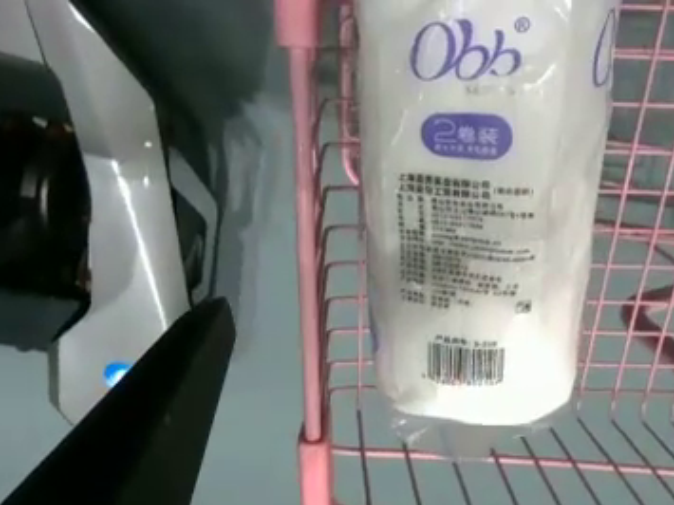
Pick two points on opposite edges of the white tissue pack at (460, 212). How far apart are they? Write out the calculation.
Real size ~ 7.2 cm
Edge pixels: (365, 212), (593, 212)
Size in pixels = 593 - 365 = 228 px
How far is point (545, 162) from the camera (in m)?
0.180
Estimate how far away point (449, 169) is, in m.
0.183
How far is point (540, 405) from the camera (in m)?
0.228
